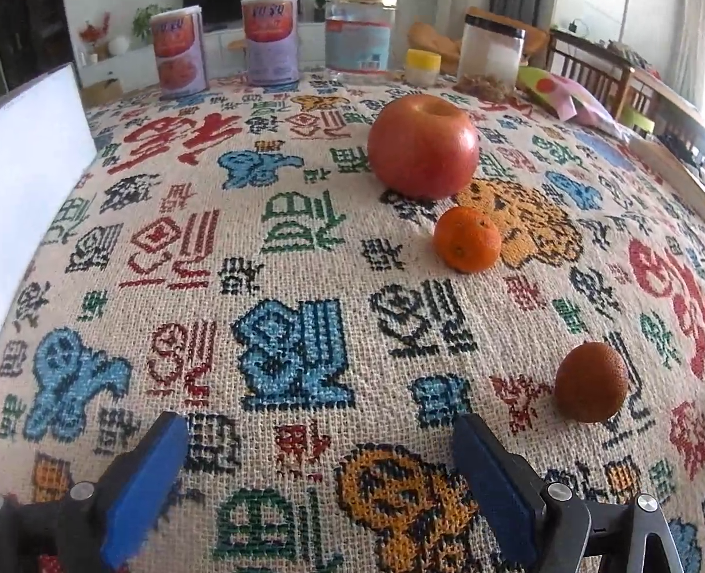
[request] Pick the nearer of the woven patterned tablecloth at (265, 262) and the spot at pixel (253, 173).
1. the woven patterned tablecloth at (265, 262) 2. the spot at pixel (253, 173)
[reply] 1. the woven patterned tablecloth at (265, 262)
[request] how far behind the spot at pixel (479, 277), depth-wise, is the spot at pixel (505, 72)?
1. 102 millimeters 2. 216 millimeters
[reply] 2. 216 millimeters
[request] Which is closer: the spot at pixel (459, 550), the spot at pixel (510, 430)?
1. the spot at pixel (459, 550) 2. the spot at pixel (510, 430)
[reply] 1. the spot at pixel (459, 550)
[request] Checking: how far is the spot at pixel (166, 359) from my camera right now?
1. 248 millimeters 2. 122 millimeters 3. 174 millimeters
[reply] 2. 122 millimeters
